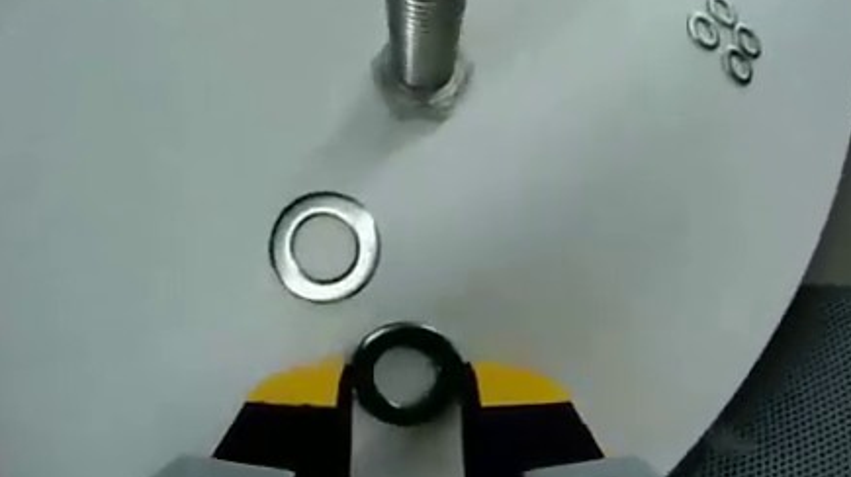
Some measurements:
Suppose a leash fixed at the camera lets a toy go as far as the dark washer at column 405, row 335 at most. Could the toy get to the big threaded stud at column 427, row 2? yes
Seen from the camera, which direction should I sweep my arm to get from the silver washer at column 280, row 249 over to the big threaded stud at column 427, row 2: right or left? right
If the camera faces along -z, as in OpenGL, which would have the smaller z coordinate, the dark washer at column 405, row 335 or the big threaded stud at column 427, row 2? the dark washer
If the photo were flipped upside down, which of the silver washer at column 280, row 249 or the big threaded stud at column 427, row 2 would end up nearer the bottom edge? the big threaded stud
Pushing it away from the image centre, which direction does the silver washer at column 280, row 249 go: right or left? left
